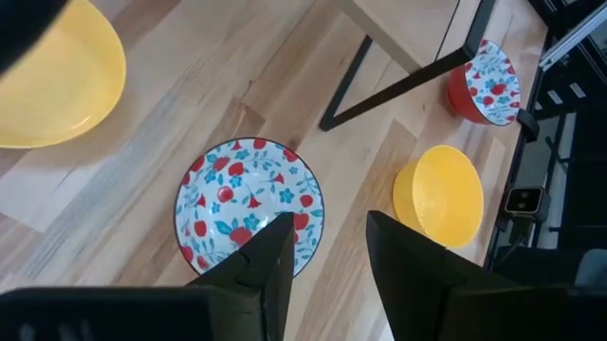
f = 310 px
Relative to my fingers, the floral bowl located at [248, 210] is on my left.
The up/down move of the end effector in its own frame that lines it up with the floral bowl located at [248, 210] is 7.2 cm down.
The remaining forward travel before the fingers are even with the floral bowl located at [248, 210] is 15.5 cm.
